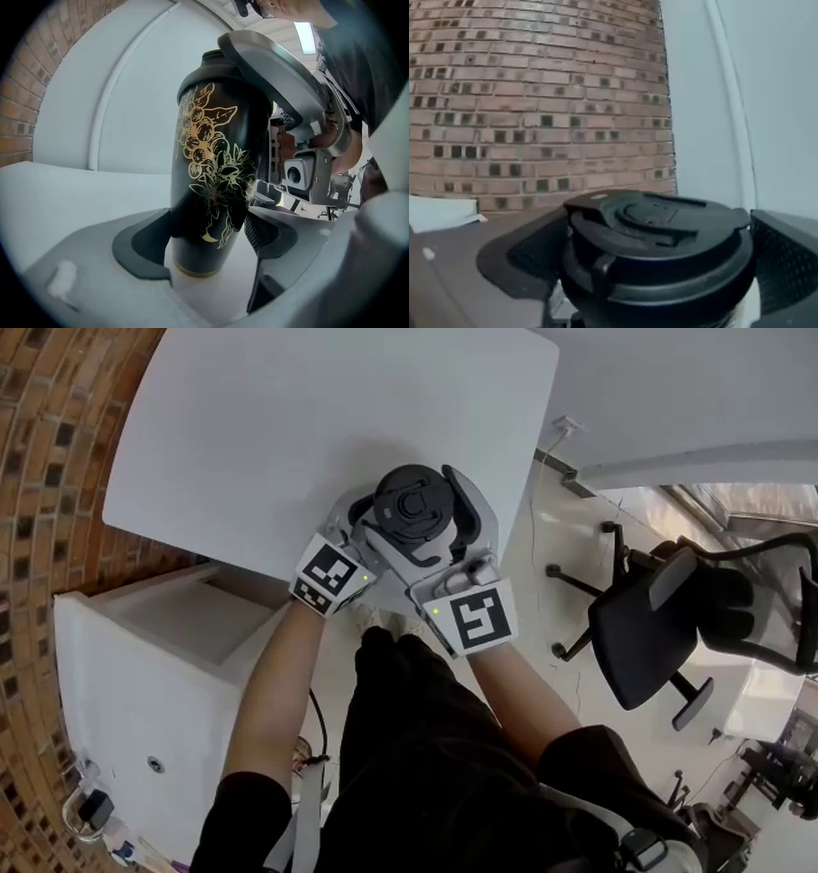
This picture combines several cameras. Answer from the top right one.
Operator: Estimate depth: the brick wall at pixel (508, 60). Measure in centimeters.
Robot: That's 63.9 cm.
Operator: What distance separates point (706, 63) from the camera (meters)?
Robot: Close to 0.562 m.
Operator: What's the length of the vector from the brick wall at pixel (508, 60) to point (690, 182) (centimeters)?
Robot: Just about 91.8 cm.
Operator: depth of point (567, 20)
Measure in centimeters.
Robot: 68.7 cm.
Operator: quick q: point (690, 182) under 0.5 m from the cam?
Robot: no
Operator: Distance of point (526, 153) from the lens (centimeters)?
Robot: Close to 67.9 cm.
